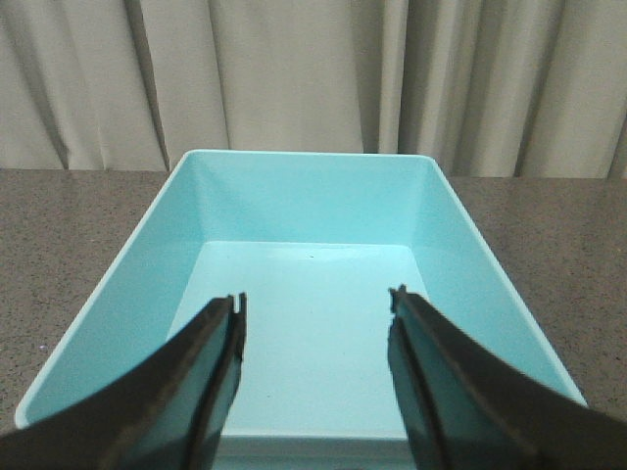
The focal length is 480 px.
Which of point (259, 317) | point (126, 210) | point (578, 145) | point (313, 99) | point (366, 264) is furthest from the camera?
point (578, 145)

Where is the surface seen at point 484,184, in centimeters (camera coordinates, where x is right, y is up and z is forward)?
(23.4, 3.9, 66.3)

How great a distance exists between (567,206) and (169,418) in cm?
63.9

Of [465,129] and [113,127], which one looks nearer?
[113,127]

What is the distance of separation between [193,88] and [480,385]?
1.957ft

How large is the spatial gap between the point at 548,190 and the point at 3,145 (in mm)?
739

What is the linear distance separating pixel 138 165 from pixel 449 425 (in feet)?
2.149

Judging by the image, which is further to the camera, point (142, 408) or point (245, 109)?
point (245, 109)

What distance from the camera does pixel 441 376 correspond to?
8.6cm

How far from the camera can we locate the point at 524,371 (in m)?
0.246

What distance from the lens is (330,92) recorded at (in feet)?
2.033

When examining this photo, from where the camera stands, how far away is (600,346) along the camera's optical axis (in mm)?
388

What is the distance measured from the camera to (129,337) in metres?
0.307

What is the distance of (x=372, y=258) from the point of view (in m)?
0.484

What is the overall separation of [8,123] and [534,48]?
0.691 metres

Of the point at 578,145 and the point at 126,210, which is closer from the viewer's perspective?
the point at 126,210

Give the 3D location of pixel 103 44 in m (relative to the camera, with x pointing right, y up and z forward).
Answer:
(-0.255, 0.204, 0.585)

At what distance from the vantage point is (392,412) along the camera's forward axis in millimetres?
321

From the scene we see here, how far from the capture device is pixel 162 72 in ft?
1.963

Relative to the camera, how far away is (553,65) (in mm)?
649

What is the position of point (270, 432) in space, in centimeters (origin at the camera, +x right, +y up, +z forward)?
(-1.7, -8.7, 19.2)

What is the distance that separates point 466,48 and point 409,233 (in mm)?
292

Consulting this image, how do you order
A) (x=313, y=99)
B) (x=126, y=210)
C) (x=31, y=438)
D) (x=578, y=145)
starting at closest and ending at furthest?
(x=31, y=438), (x=126, y=210), (x=313, y=99), (x=578, y=145)
